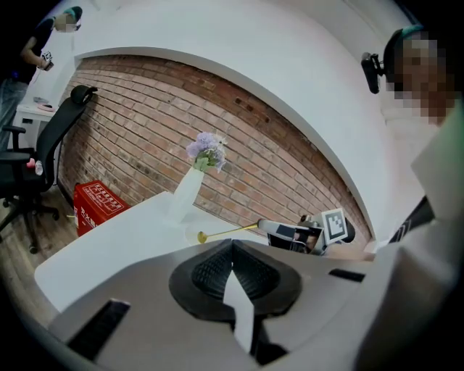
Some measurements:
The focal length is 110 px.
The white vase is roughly 7.2 cm across.
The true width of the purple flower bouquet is 11.8 cm.
